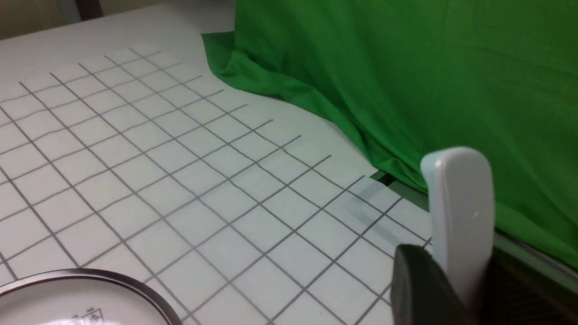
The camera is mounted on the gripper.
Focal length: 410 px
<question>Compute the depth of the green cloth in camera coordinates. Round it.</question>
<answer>44cm.</answer>
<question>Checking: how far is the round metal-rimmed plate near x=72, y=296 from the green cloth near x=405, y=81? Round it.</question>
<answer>36cm.</answer>
